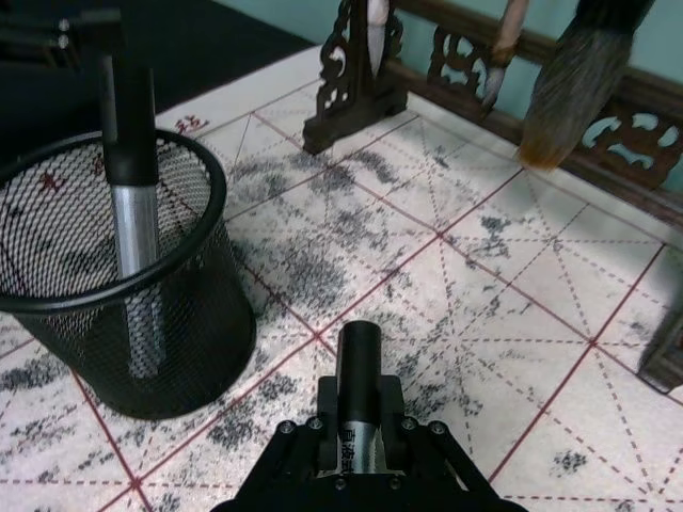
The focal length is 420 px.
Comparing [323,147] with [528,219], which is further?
[323,147]

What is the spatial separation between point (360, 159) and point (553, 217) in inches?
5.43

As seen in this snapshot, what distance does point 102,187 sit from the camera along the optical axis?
198 mm

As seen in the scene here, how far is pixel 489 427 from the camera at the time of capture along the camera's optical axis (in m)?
0.187

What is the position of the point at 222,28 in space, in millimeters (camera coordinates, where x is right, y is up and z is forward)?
(-130, 254, 465)

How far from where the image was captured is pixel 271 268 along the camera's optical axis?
0.800 ft

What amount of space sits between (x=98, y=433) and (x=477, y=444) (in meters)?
0.167

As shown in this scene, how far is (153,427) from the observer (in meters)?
0.187

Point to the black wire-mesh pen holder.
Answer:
[97,289]

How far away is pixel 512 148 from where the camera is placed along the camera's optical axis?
32.1 cm

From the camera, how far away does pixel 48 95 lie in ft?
1.193

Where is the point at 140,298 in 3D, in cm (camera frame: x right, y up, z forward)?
(-6.2, -1.3, 13.0)

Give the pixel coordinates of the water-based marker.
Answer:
(362, 368)

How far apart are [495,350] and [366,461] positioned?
0.316ft

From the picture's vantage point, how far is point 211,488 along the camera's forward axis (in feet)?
0.562

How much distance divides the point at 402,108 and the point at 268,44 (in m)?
0.183

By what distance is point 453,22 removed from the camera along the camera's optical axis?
231 mm

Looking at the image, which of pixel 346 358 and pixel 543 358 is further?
pixel 543 358

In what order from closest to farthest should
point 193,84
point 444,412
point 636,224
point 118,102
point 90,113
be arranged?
point 118,102
point 444,412
point 636,224
point 90,113
point 193,84
